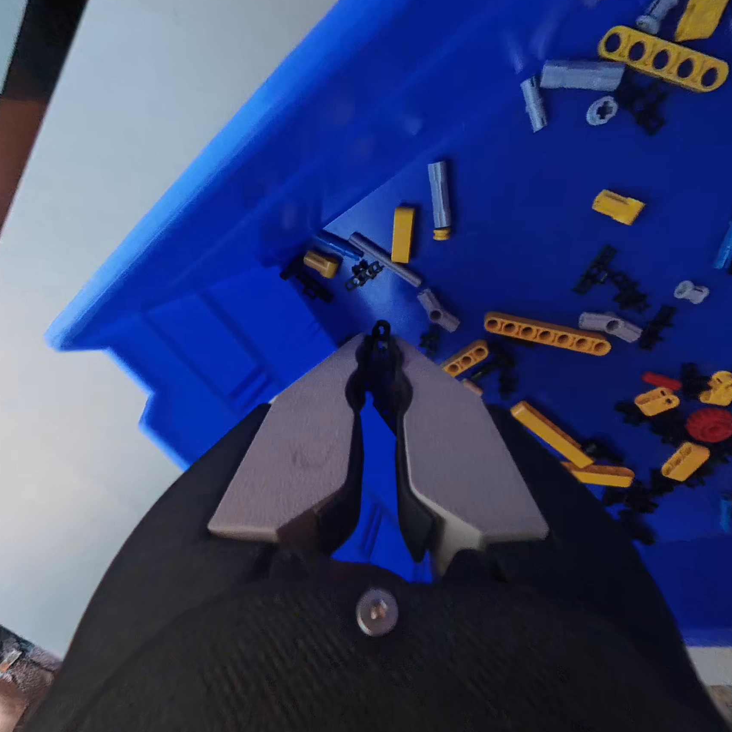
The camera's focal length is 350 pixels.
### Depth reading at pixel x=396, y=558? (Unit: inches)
The depth is 7.1 inches.

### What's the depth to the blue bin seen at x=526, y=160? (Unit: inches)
The blue bin seen at x=526, y=160 sits about 5.2 inches away.

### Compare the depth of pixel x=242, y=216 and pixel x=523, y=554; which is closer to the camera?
Pixel x=523, y=554 sits closer.

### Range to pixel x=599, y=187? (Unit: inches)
Depth: 5.1 inches.

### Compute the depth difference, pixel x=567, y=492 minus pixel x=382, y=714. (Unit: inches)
By about 1.1 inches.

